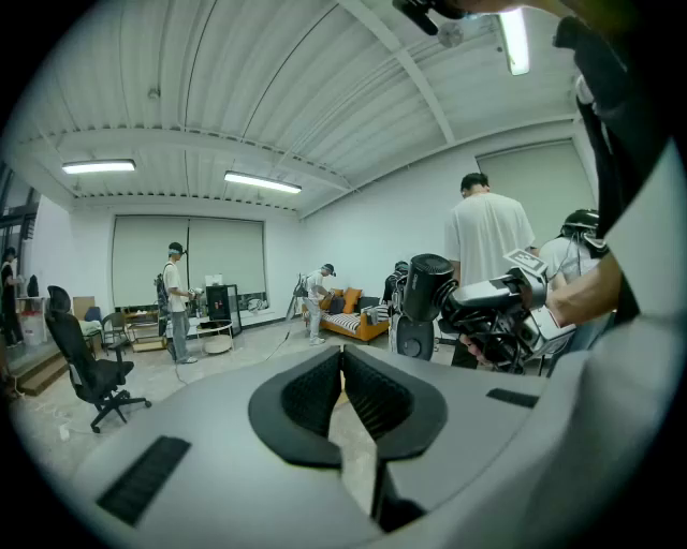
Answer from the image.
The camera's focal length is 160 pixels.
> Camera distance of point (266, 131)? Answer in a sentence.
That's 1.48 m.
> What is the Euclidean distance between point (266, 131) and point (459, 349)? Tell me briefly.
About 2.79 m, straight-line.
> Need depth of point (248, 177) from the camera. Tell me briefly.
Approximately 1.79 m.
